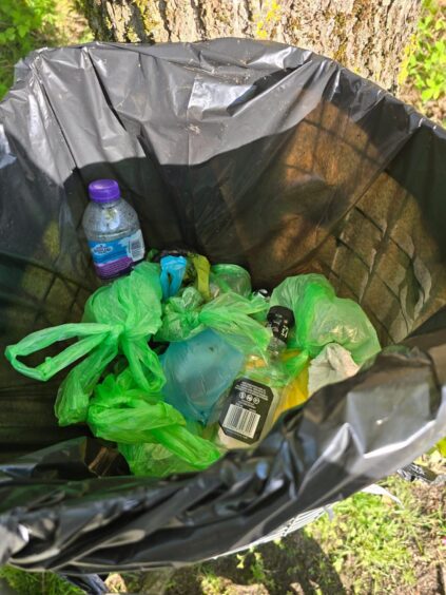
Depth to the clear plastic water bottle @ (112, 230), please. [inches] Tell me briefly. 38.8 inches from the camera.
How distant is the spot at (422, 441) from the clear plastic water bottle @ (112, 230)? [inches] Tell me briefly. Around 18.7 inches, point to point.
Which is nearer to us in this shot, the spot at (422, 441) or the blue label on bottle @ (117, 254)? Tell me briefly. The spot at (422, 441), by the look of it.
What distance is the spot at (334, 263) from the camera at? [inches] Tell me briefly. Looks like 39.9 inches.
